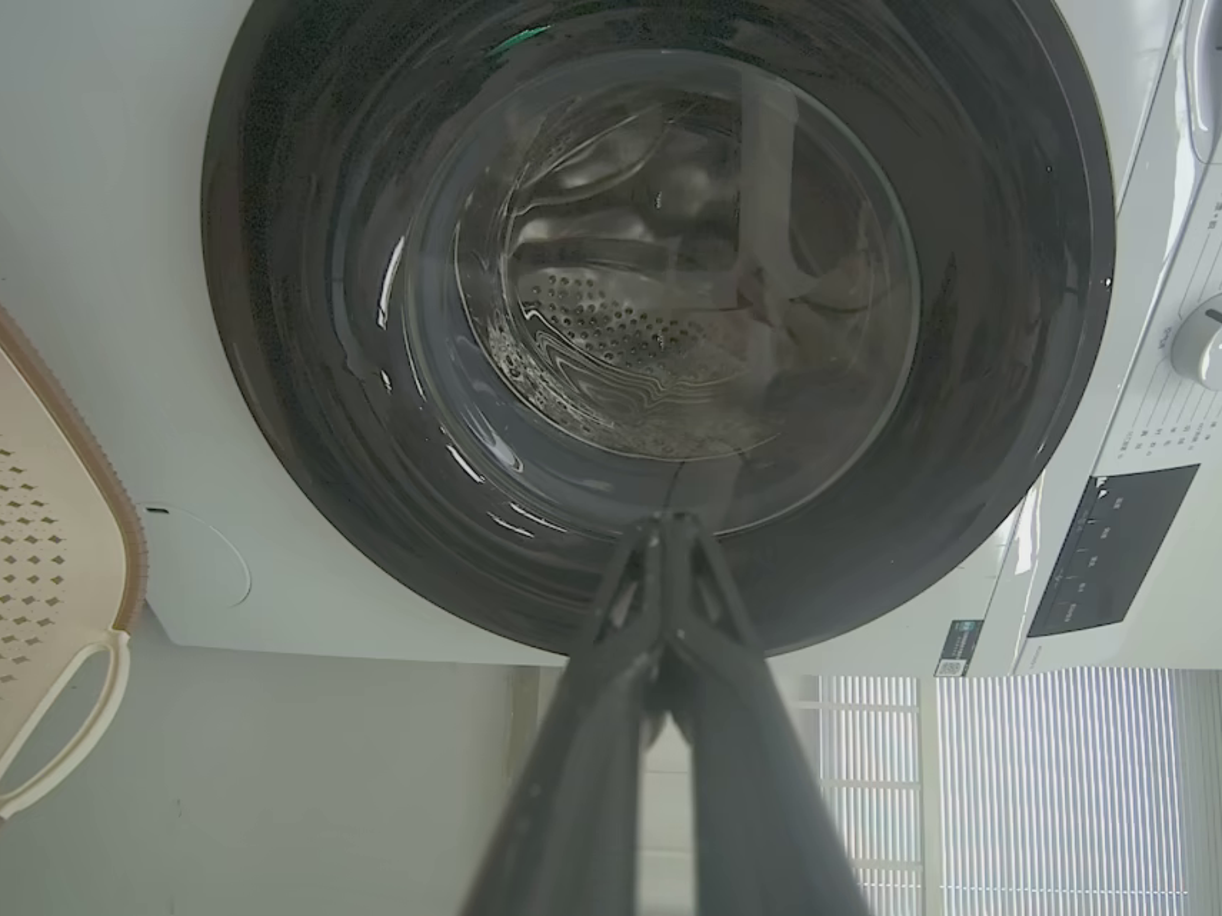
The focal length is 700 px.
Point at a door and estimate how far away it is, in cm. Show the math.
Location: (313, 426)
Edges: (217, 326), (1102, 326)
Apparent size = 1102 - 217 = 885 px
True size ≈ 50.0 cm
Depth = focal length * true size / apparent size = 700 * 50.0 / 885 = 39.5 cm
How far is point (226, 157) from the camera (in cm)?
35.7
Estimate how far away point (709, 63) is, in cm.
36.6
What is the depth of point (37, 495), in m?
0.42
